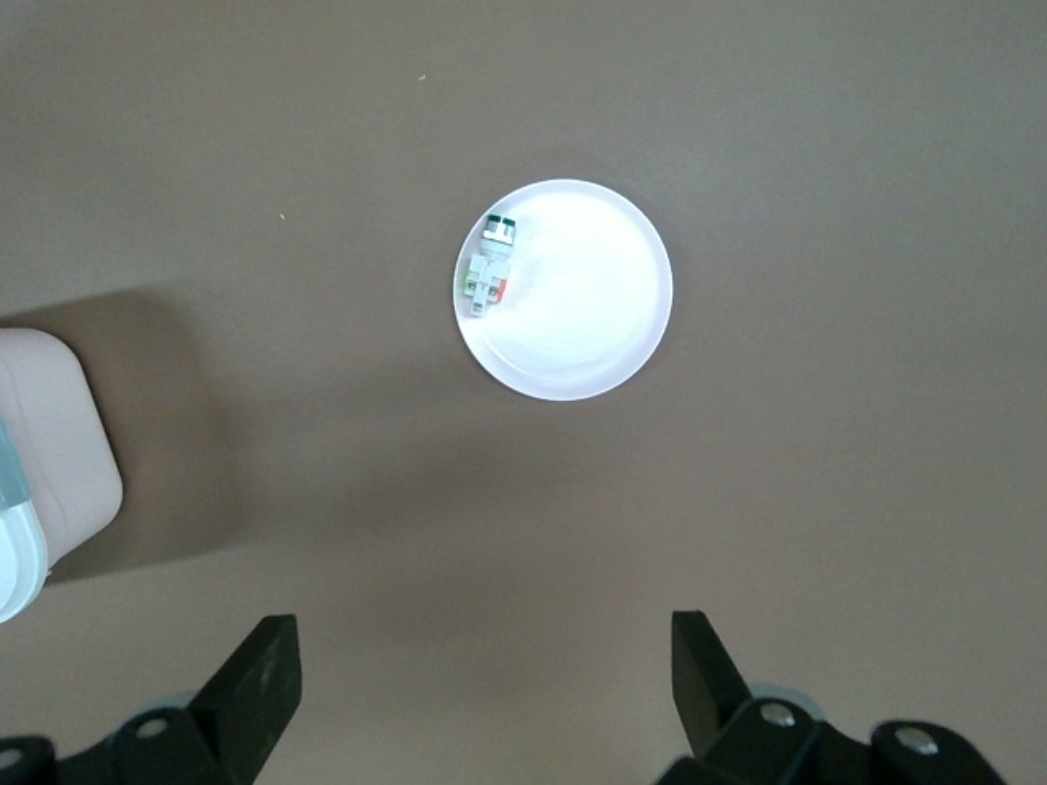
Please work out how wide the plate near (579, 319) is. Answer in inches.
7.2 inches

